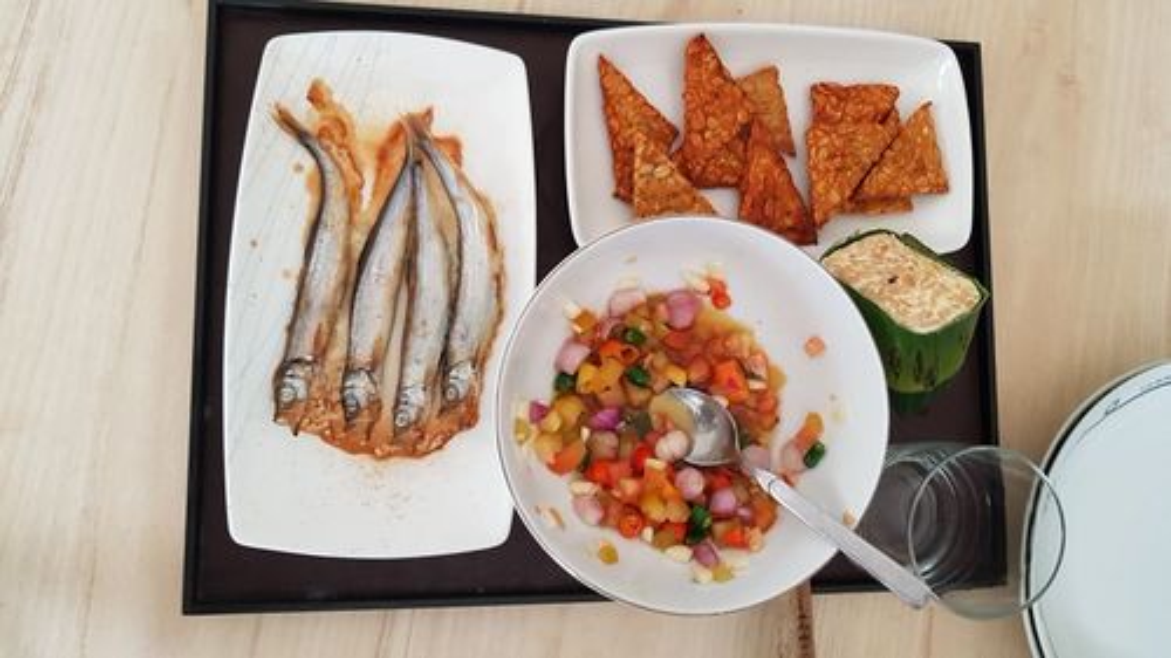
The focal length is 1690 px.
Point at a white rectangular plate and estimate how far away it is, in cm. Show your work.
Position in the image: (265, 296)
Opposite edges: (336, 553), (396, 33)
Size in the image = √((396 - 336)² + (553 - 33)²) = 523 px
Real size ≈ 26.6 cm
Distance = focal length · real size / size in the image = 1690 · 26.6 / 523 = 86.0 cm
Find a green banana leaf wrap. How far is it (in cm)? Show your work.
Position in the image: (909, 345)
Opposite edges: (879, 230), (935, 389)
Size in the image = √((935 - 879)² + (389 - 230)²) = 169 px
Real size ≈ 8.8 cm
Distance = focal length · real size / size in the image = 1690 · 8.8 / 169 = 88.0 cm
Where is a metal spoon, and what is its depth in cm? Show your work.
Position in the image: (804, 509)
Opposite edges: (666, 394), (928, 602)
Size in the image = √((928 - 666)² + (602 - 394)²) = 335 px
Real size ≈ 16.6 cm
Distance = focal length · real size / size in the image = 1690 · 16.6 / 335 = 83.7 cm
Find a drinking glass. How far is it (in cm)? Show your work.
Position in the image: (968, 523)
Opposite edges: (881, 476), (1055, 574)
Size in the image = √((1055 - 881)² + (574 - 476)²) = 200 px
Real size ≈ 10.4 cm
Distance = focal length · real size / size in the image = 1690 · 10.4 / 200 = 87.9 cm
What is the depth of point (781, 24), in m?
0.917
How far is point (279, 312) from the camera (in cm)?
85.7
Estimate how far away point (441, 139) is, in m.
0.885
